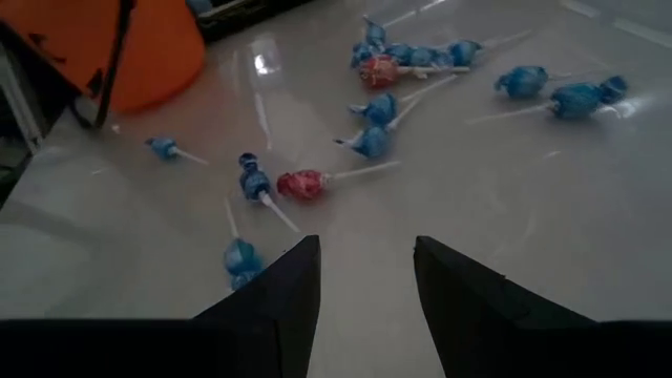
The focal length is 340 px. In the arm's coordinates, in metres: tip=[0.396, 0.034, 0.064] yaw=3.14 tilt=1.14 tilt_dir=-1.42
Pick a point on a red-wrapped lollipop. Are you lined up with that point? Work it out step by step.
Red-wrapped lollipop: at (301, 185)
Spot straight below the gripper: (409, 329)
Gap right in the picture ≈ -0.052 m
Gap up in the picture ≈ 0.092 m
Picture right, in the arm's axes = (cos(yaw), sin(yaw)) = (cos(3.14), sin(3.14)) = (-1.000, 0.002)
Picture up, in the arm's axes = (-sin(yaw), cos(yaw)) = (-0.002, -1.000)
Move = gap right × picture right + gap up × picture up = -0.052 × (-1.000, 0.002) + 0.092 × (-0.002, -1.000) = (0.052, -0.092) m
New position = tip + move = (0.396, 0.034) + (0.052, -0.092) = (0.448, -0.058) m
Length of the move = √(0.052² + (-0.092)²) = 0.106 m
Lined up (within 0.02 m)? 0.106 ≥ 0.02, so no
